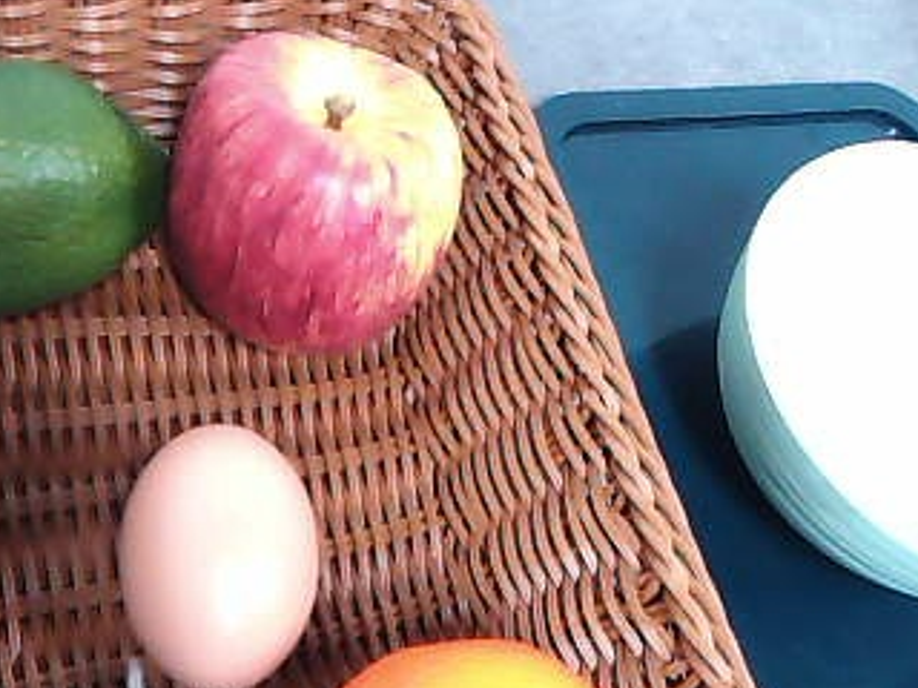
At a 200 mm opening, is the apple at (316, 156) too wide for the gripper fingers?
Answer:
no
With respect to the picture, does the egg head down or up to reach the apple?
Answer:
up
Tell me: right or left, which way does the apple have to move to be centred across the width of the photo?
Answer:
right
